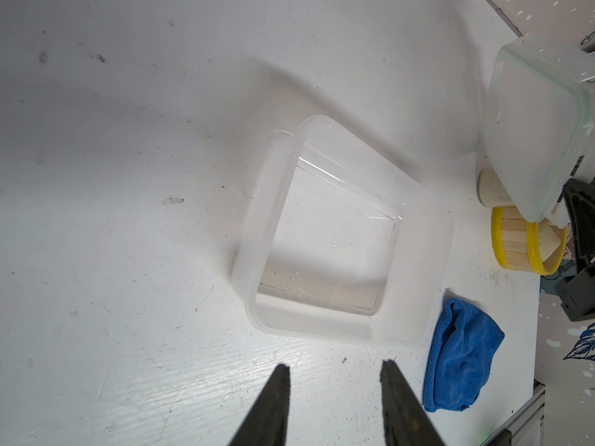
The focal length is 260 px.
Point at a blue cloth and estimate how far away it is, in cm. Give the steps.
Pixel: (467, 338)
Edges: (440, 408), (478, 309)
Apparent span = sqrt((478 - 440)^2 + (408 - 309)^2) = 106 px
Physical span ≈ 14.8 cm
Distance = focal length * physical span / apparent span = 260 * 14.8 / 106 = 36.3 cm
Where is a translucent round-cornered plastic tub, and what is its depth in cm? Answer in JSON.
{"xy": [348, 233], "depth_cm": 27.2}
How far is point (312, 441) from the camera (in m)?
0.257
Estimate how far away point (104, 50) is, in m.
0.159
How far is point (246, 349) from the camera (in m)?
0.217
